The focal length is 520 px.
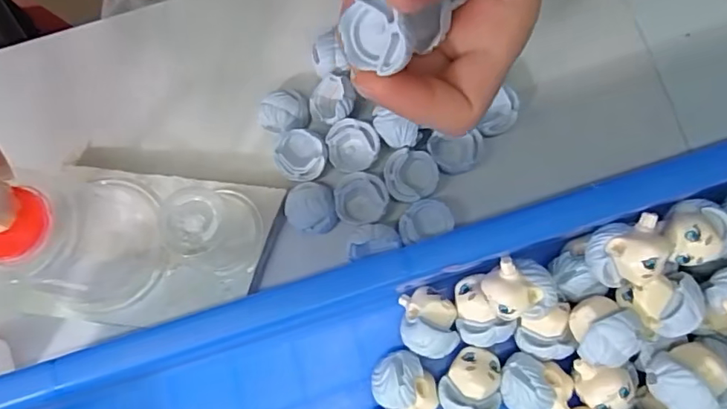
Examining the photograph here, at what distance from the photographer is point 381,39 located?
16.0 centimetres

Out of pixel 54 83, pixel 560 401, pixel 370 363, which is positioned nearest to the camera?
pixel 560 401

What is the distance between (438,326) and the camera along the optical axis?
0.209 m

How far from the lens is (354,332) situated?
23.1cm

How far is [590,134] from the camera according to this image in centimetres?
23.9

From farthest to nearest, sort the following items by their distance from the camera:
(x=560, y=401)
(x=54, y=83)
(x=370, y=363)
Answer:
(x=54, y=83)
(x=370, y=363)
(x=560, y=401)

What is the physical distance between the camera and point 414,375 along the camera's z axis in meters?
0.206

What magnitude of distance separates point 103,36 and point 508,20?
0.666ft

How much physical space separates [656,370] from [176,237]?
18.2cm

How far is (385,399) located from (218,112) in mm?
155

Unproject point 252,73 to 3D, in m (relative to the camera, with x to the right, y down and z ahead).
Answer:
(-0.055, -0.065, 0.260)

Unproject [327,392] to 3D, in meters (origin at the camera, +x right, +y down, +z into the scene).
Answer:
(-0.016, 0.081, 0.227)

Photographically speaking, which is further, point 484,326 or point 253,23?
point 253,23

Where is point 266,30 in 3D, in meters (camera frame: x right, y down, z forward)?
(-0.049, -0.087, 0.262)

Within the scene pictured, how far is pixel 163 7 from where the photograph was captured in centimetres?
26.9

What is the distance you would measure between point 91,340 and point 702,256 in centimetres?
25.6

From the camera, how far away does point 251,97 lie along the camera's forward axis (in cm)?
25.8

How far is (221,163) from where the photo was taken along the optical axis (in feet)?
0.810

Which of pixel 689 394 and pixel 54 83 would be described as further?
pixel 54 83

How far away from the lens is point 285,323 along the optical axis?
0.765ft

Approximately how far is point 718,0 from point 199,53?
0.258 metres

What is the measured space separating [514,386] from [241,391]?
114 millimetres

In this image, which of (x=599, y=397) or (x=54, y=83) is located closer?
(x=599, y=397)
